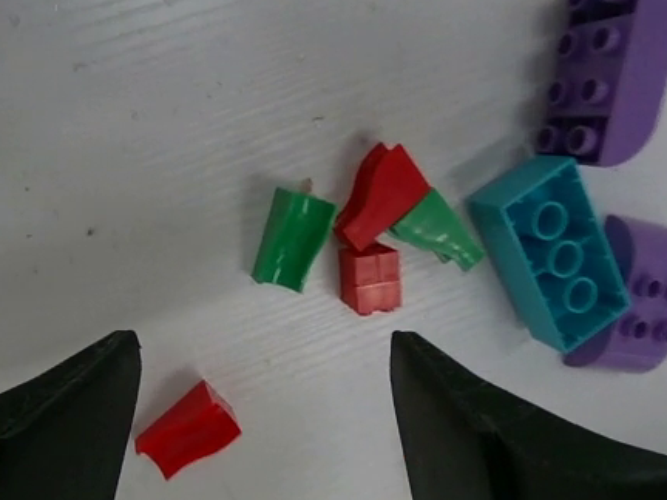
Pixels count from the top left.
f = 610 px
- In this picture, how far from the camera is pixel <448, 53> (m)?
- Estimated at 0.211m.
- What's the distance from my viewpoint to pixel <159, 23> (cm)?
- 17.8cm, roughly.
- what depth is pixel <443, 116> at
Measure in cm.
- Its depth is about 21.5cm.
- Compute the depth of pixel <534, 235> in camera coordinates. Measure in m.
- That's 0.212m.
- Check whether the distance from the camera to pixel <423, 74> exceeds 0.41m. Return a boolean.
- false
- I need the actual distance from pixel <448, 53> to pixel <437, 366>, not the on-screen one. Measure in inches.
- That's roughly 5.2in.
